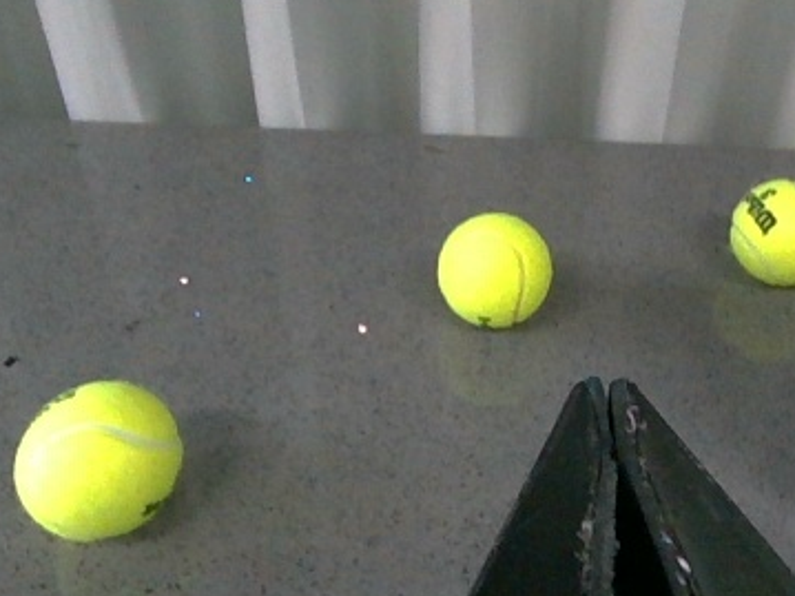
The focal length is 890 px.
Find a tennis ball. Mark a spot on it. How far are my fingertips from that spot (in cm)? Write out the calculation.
Where the fingertips would meet: pixel (587, 416), depth: about 10.2 cm
Tennis ball: pixel (100, 450), depth: about 36.2 cm
Forward = object depth - fingertip depth = 36.2 - 10.2 = 26.0 cm
Right of the fingertips: about -17.7 cm
Down from the fingertips: about 6.9 cm
Straight-line distance = sqrt(forward^2 + right^2 + down^2) = sqrt(26.0^2 + (-17.7)^2 + 6.9^2) = 32.2 cm
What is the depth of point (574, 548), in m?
0.07
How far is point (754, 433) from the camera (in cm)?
46.5
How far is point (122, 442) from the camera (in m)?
0.37
